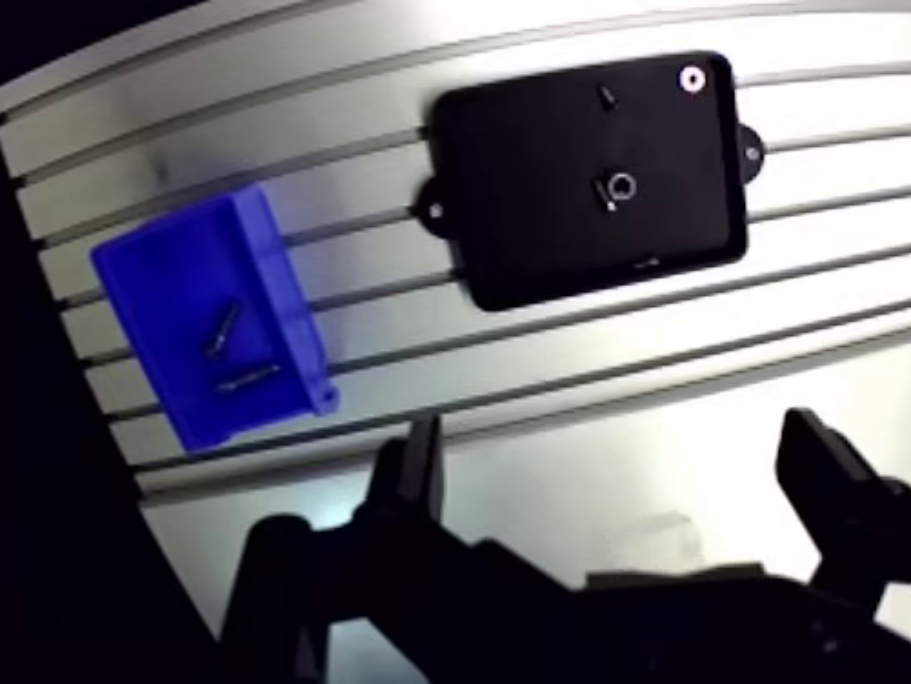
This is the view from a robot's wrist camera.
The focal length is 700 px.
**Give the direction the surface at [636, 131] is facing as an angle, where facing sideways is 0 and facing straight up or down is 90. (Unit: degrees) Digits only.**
89

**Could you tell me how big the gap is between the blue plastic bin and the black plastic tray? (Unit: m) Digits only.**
0.09

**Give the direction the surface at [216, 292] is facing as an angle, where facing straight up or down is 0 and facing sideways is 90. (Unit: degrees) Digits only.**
1

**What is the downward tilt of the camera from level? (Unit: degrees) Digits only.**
67

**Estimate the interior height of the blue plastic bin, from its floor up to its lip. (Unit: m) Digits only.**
0.07

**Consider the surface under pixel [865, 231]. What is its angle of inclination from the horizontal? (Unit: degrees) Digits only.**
0

